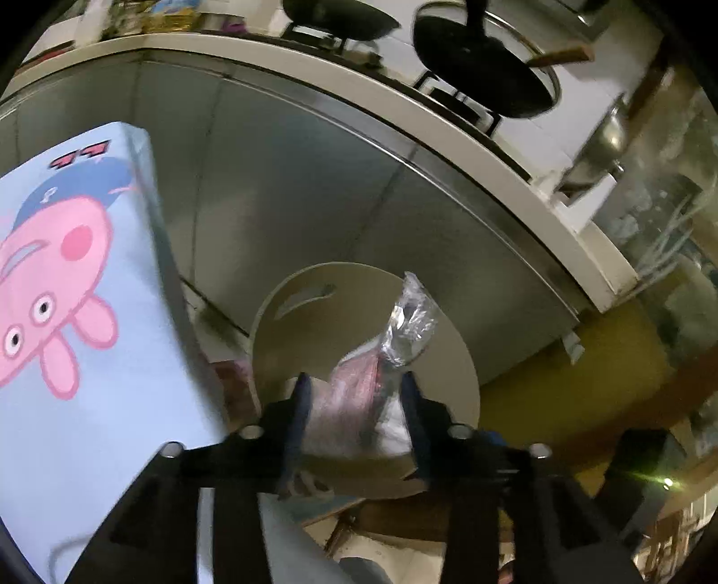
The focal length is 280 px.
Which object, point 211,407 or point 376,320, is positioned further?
point 376,320

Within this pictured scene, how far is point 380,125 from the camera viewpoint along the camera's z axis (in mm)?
311

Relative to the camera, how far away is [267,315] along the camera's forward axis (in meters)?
0.208

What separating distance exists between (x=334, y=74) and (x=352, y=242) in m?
0.268

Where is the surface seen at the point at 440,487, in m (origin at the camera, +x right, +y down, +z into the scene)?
(0.024, 0.050, 0.062)

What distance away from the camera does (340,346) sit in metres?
0.314

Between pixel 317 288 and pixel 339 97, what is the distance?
0.278 meters

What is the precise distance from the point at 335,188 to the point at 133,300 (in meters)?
0.338

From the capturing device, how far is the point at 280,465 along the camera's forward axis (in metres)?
0.067

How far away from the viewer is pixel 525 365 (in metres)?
0.450

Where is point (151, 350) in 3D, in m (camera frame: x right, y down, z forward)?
(-0.106, 0.022, 0.112)

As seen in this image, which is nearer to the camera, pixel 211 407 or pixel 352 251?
pixel 211 407

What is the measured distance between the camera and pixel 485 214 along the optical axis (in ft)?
1.074

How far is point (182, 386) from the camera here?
0.111 meters

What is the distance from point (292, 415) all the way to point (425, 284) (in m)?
0.370

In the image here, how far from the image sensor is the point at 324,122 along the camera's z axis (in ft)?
1.087

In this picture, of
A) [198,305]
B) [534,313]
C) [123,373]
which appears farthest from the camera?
[198,305]
